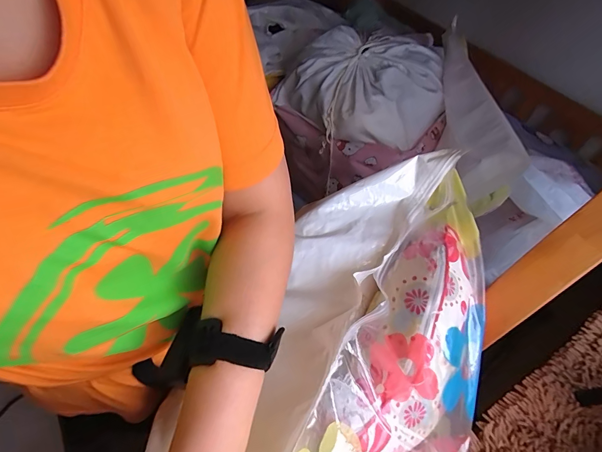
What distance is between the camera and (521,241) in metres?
0.900

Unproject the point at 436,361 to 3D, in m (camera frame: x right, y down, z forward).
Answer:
(0.173, 0.172, 0.442)

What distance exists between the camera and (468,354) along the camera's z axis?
1.637 feet

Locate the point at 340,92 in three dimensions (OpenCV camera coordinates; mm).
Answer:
(105, -356, 926)

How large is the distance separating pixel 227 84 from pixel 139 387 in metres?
0.363

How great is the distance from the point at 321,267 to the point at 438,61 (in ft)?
2.405

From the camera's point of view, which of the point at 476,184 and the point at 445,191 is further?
the point at 476,184

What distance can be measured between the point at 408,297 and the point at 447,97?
24.47 inches

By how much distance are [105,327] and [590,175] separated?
1.538 m

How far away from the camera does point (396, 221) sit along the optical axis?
547mm

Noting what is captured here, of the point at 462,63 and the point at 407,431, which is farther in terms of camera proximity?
the point at 462,63

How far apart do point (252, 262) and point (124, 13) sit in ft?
0.640

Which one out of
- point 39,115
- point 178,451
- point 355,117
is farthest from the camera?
point 355,117

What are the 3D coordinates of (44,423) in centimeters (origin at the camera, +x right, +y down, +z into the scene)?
(-40.7, 31.3, 55.0)

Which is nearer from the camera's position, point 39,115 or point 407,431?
point 39,115

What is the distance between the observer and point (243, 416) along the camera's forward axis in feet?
0.879

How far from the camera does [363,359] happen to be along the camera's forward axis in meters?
0.423

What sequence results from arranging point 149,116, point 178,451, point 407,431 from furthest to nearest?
point 407,431 > point 178,451 > point 149,116

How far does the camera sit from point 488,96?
0.777m

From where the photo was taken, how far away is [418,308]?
468mm

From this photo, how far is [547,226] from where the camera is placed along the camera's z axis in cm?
83.4

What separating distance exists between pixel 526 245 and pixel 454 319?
0.550m

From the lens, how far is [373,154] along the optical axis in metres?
0.948
